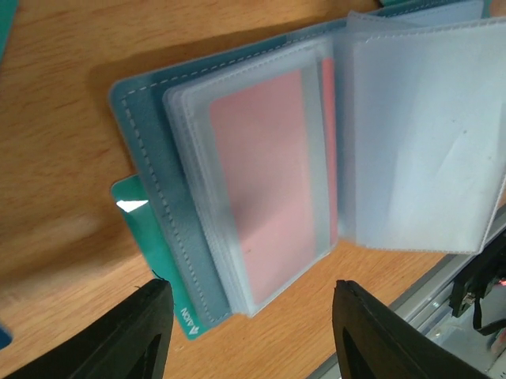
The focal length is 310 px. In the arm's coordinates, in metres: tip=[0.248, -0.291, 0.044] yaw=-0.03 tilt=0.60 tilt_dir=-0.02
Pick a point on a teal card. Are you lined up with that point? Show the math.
Teal card: pixel (151, 253)
Going straight down, the gripper lands at: (210, 249)
Error right in the picture: about -0.020 m
Error up in the picture: about 0.003 m
Picture right, in the arm's axes = (cos(yaw), sin(yaw)) = (cos(-0.03), sin(-0.03)) = (1.000, -0.030)
Picture up, in the arm's axes = (-sin(yaw), cos(yaw)) = (0.030, 1.000)
Move = error right * picture right + error up * picture up = -0.020 * (1.000, -0.030) + 0.003 * (0.030, 1.000) = (-0.020, 0.004) m
Target = tip + move = (0.248, -0.291) + (-0.020, 0.004) = (0.228, -0.287) m
Distance to move = sqrt((-0.020)^2 + 0.004^2) = 0.02040 m
Lined up (within 0.02 m)? 0.02040 >= 0.02, so no
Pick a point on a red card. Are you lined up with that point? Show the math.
Red card: pixel (265, 182)
Going straight down, the gripper lands at: (210, 249)
Error right in the picture: about 0.022 m
Error up in the picture: about 0.024 m
Picture right, in the arm's axes = (cos(yaw), sin(yaw)) = (cos(-0.03), sin(-0.03)) = (1.000, -0.030)
Picture up, in the arm's axes = (-sin(yaw), cos(yaw)) = (0.030, 1.000)
Move = error right * picture right + error up * picture up = 0.022 * (1.000, -0.030) + 0.024 * (0.030, 1.000) = (0.023, 0.023) m
Target = tip + move = (0.248, -0.291) + (0.023, 0.023) = (0.271, -0.268) m
Distance to move = sqrt(0.023^2 + 0.023^2) = 0.033 m
Lined up (within 0.02 m)? 0.033 >= 0.02, so no
